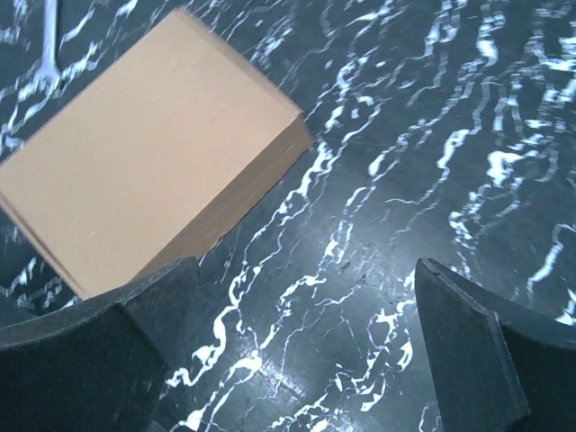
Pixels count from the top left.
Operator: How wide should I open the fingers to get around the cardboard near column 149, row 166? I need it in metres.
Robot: Looks like 0.263 metres.
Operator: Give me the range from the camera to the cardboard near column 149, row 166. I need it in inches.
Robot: Approximately 14.5 inches.
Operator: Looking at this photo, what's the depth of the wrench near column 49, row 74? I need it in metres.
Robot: Roughly 0.468 metres from the viewpoint.
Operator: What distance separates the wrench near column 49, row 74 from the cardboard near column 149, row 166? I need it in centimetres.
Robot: Estimated: 23.3 centimetres.
